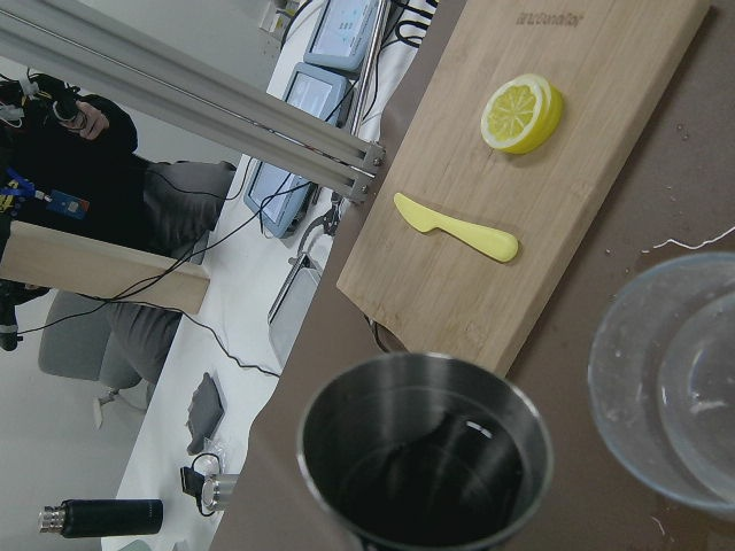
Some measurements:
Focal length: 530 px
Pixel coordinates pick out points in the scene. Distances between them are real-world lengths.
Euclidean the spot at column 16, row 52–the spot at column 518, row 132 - 38.9 cm
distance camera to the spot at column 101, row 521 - 105.7 cm
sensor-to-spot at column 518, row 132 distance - 40.9 cm
